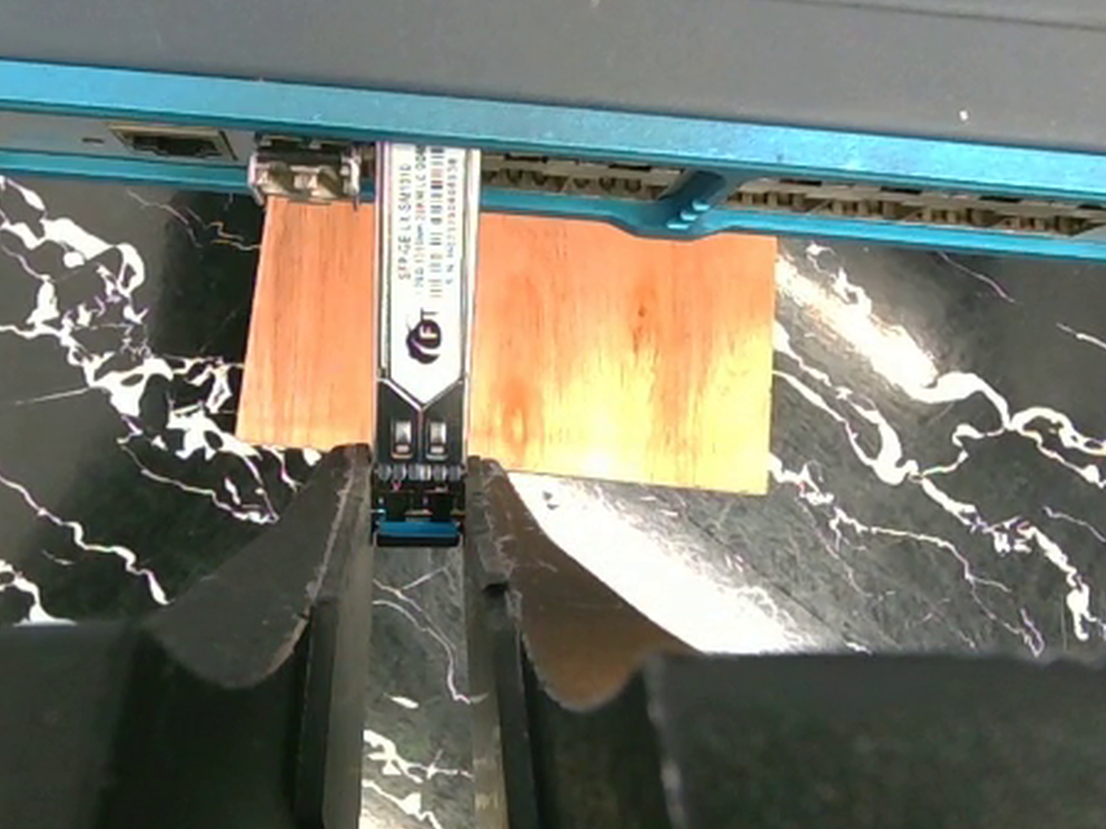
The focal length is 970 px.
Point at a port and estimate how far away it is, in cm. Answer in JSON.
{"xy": [186, 144], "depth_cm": 14.1}
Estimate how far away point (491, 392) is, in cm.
40.2
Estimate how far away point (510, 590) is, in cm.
8.9
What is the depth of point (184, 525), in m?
0.399
